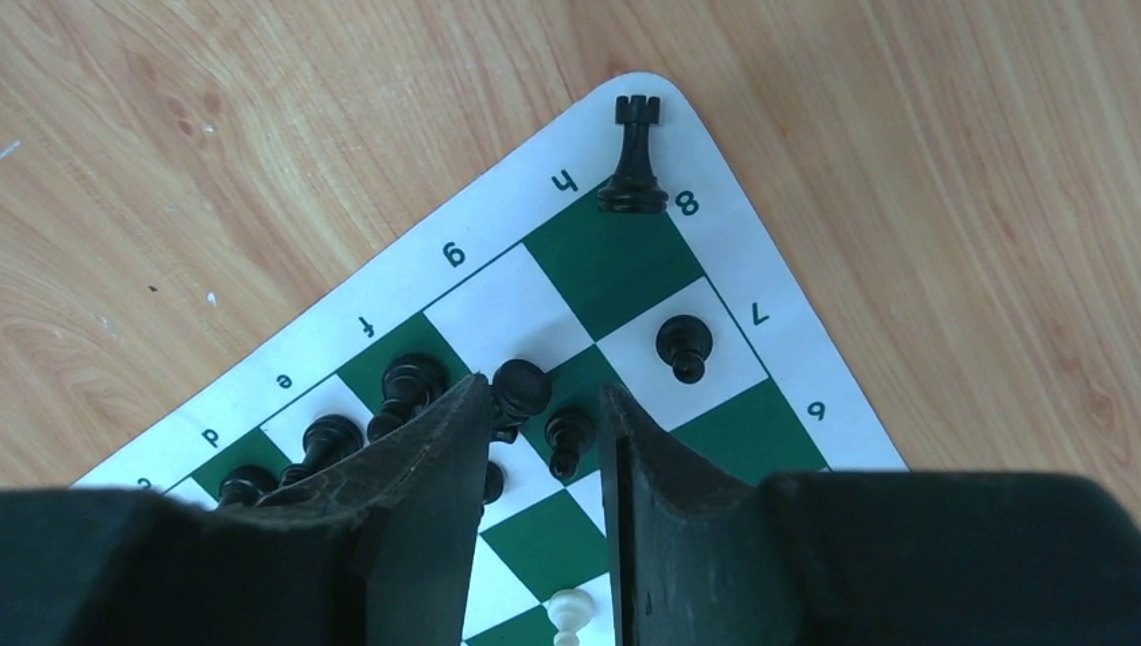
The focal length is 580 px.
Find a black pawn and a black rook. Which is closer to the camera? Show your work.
Black pawn: at (565, 439), depth ≈ 17.2 cm
Black rook: at (631, 162), depth ≈ 14.2 cm
Comparison: 14.2 < 17.2
Closer to the camera: black rook
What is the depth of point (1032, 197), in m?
0.15
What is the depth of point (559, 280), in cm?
16.4
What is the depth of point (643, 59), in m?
0.14
